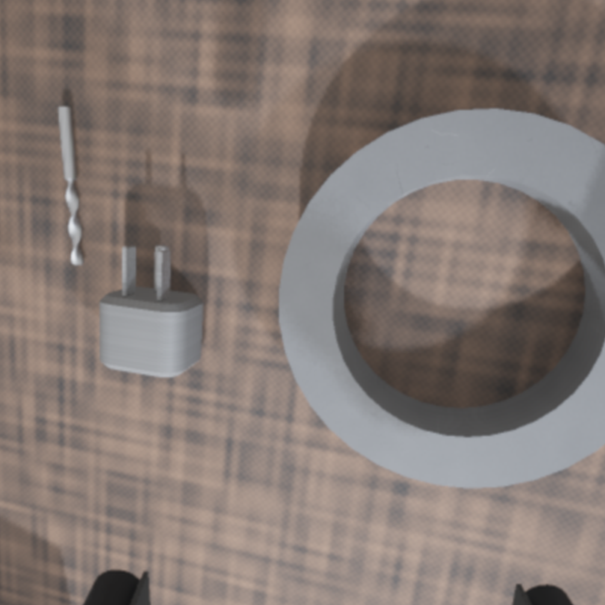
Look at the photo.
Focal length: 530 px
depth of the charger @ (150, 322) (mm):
171
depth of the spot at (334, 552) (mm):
201
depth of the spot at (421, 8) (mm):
163
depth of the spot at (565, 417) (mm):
151
